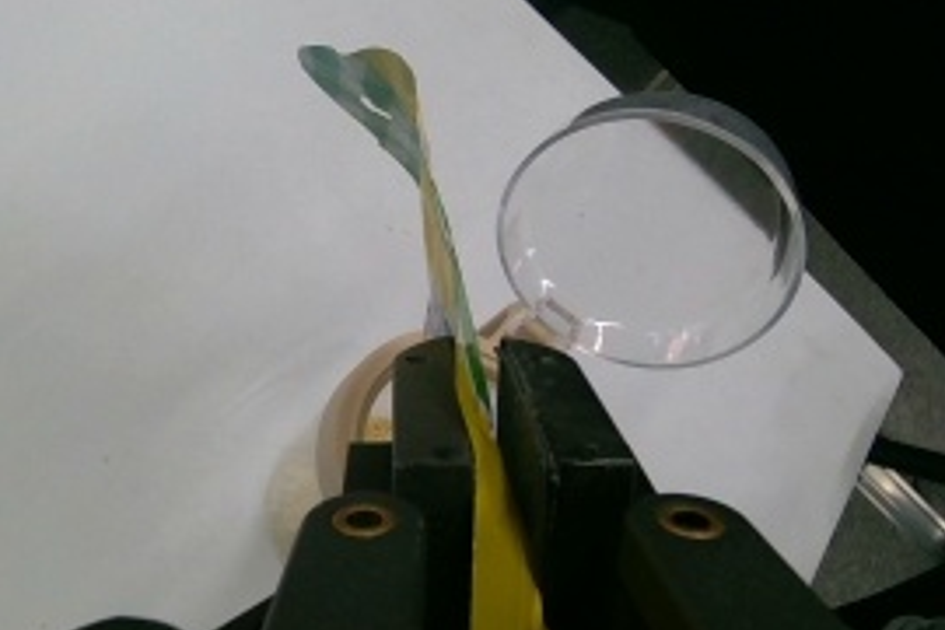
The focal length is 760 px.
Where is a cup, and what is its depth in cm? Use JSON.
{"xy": [649, 229], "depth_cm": 20.8}
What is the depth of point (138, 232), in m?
0.308
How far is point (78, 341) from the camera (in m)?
0.285
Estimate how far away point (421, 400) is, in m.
0.099
